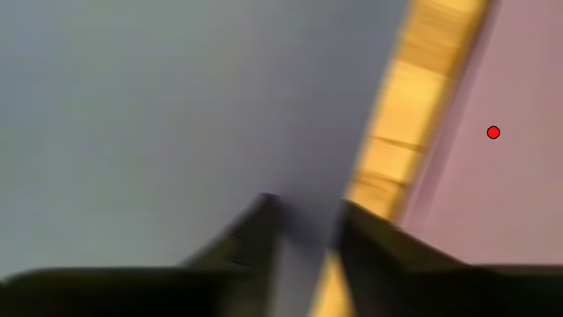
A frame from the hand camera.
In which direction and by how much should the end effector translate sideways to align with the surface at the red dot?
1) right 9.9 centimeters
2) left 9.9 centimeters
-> 1) right 9.9 centimeters
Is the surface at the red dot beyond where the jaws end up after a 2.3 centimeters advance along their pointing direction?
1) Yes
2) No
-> 1) Yes
